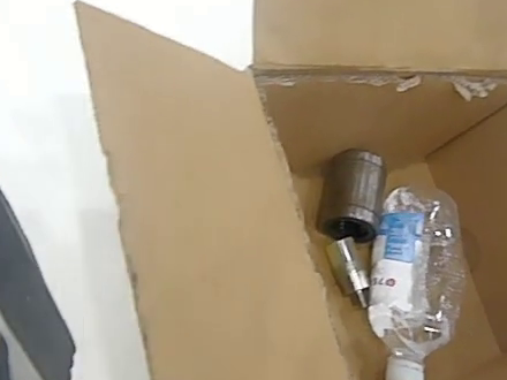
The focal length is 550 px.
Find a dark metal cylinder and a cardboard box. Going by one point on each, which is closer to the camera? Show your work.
Dark metal cylinder: pixel (354, 188), depth ≈ 48.2 cm
Cardboard box: pixel (405, 6), depth ≈ 36.5 cm
Comparison: 36.5 < 48.2
Closer to the camera: cardboard box
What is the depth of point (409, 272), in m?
0.472
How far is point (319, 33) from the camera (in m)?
0.332
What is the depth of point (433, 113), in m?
0.475
